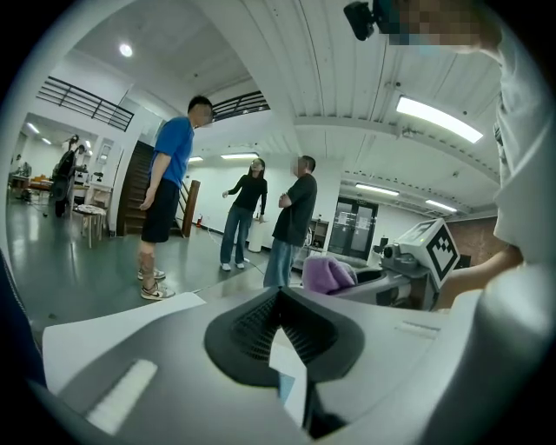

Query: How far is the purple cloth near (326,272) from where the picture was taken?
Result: Maybe 0.14 meters.
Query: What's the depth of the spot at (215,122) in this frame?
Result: About 2.66 meters.
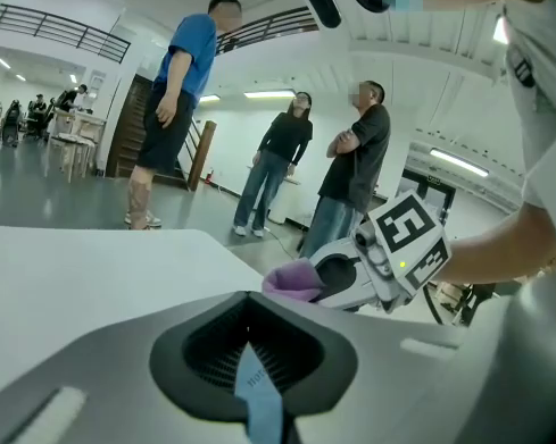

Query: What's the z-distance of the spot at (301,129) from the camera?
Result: I'd say 1.57 meters.
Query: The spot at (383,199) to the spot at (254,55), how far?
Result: approx 3.20 meters
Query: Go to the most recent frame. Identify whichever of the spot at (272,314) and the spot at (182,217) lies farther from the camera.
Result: The spot at (182,217), I'd say.
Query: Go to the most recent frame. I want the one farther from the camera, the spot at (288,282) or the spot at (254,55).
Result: That's the spot at (254,55).
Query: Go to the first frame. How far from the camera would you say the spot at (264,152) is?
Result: About 3.49 meters from the camera.
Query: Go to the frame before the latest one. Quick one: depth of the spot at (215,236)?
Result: Maybe 3.40 meters.
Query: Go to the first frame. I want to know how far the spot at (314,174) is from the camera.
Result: The spot at (314,174) sits about 3.04 meters away.
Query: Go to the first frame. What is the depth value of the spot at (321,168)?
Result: It's about 3.00 meters away.
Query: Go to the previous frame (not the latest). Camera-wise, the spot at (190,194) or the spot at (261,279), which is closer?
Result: The spot at (261,279), by the look of it.
